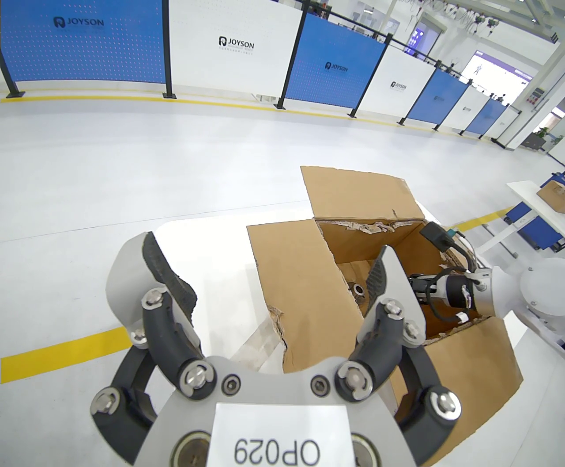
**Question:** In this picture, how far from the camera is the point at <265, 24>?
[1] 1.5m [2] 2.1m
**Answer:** 2

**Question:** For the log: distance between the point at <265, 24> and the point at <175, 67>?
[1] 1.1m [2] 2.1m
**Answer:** 1

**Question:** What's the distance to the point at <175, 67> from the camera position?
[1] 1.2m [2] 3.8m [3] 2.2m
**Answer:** 3

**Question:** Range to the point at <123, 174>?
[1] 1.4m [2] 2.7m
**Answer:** 1

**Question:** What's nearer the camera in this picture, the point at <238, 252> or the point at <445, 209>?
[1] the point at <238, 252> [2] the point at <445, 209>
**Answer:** 1

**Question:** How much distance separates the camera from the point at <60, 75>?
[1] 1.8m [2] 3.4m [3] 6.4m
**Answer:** 1

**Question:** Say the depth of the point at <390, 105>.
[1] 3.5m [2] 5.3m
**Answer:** 1

